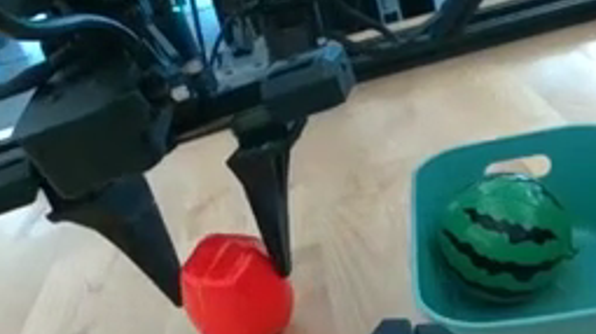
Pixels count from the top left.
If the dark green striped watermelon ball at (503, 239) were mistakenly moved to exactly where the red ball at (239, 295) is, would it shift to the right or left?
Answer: Left
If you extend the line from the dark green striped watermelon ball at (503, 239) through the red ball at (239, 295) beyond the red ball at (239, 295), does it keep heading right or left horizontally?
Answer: Left
